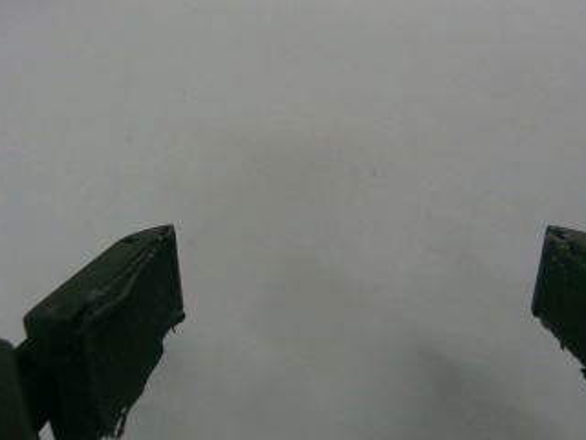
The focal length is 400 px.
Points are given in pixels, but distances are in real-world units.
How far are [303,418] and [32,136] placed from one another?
156mm

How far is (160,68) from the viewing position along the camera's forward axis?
0.636ft

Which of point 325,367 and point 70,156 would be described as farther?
point 70,156

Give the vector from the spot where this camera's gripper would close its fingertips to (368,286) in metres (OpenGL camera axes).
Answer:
(0.009, -0.017, -0.025)

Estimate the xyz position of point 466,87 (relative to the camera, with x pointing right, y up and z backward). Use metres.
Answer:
(0.084, 0.064, -0.186)

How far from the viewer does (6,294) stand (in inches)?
5.38

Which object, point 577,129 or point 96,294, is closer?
point 96,294

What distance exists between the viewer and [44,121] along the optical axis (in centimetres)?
17.7

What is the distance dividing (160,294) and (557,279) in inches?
3.25

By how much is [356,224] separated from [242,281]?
4.6 centimetres

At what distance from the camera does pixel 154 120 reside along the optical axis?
17.6cm

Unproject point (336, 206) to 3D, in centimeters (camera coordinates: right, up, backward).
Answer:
(1.7, 0.5, -15.3)

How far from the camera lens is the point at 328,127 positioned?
6.80 inches

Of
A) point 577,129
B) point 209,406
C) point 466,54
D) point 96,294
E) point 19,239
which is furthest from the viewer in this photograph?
point 466,54

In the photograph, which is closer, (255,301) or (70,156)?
(255,301)

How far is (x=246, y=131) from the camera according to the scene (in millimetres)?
172

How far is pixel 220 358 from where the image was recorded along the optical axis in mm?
125

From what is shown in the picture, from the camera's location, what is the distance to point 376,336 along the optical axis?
0.13 m

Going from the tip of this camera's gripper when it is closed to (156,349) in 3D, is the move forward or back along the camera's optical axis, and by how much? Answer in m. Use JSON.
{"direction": "back", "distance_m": 0.030}

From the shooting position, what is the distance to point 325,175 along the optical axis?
0.16 meters

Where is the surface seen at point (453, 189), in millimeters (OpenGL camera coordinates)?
(65, 12, -156)

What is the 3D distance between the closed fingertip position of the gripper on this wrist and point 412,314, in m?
0.04

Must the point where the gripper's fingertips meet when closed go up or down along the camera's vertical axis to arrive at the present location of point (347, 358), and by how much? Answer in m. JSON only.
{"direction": "down", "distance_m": 0.037}

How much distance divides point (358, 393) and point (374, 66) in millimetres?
149

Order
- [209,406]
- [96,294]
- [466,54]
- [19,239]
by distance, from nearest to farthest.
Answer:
[96,294] → [209,406] → [19,239] → [466,54]

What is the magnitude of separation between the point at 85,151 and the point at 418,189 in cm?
13.6

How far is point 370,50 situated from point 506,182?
95mm
